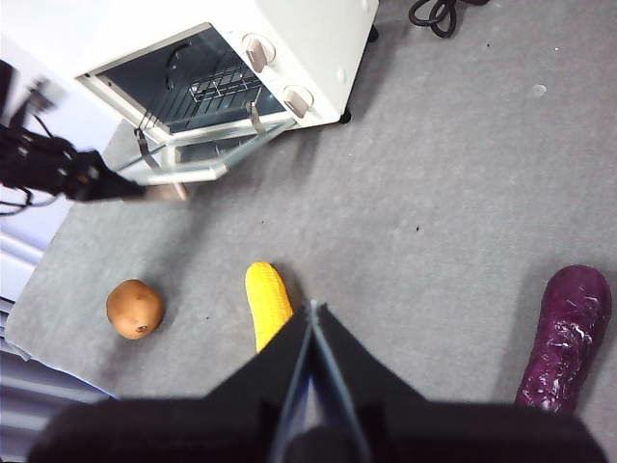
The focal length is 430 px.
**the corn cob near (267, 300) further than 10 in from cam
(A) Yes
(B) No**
(A) Yes

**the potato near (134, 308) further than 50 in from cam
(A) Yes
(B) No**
(B) No

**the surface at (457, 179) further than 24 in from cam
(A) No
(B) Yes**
(A) No

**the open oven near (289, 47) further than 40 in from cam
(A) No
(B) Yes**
(A) No

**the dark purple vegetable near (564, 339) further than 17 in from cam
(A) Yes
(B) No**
(B) No

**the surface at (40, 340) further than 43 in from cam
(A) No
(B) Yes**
(A) No

